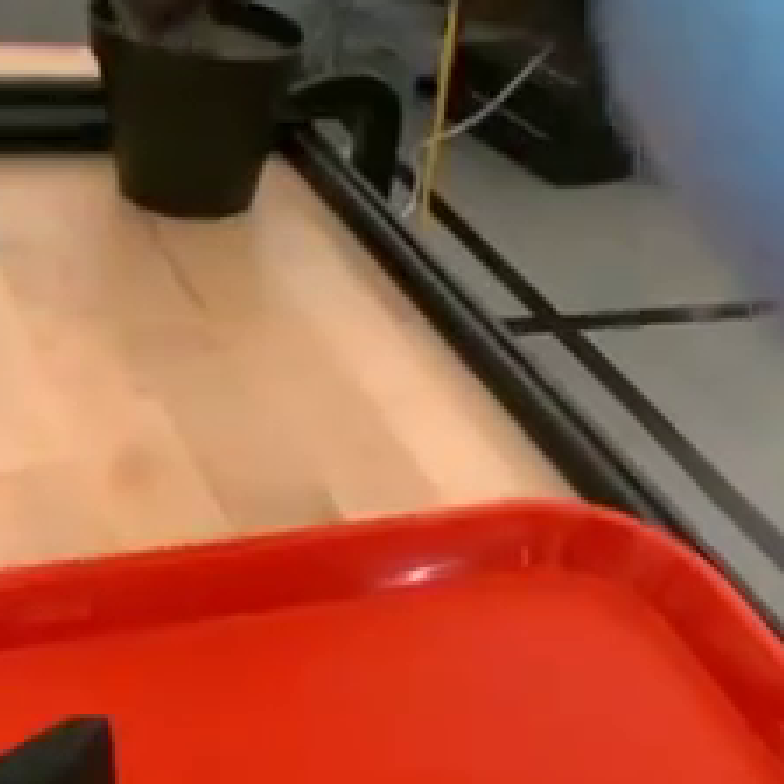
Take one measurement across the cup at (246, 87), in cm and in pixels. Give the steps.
True span: about 11.3 cm
Edges: (246, 1), (246, 208)
Apparent span = 208 - 1 = 207 px
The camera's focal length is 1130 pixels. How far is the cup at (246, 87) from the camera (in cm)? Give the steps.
Distance = focal length * true span / apparent span = 1130 * 11.3 / 207 = 61.7 cm
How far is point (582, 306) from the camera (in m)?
2.548
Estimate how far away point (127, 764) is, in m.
0.352
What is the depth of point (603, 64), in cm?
27.0
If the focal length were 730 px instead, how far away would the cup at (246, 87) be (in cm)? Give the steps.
Distance = focal length * true span / apparent span = 730 * 11.3 / 207 = 39.9 cm
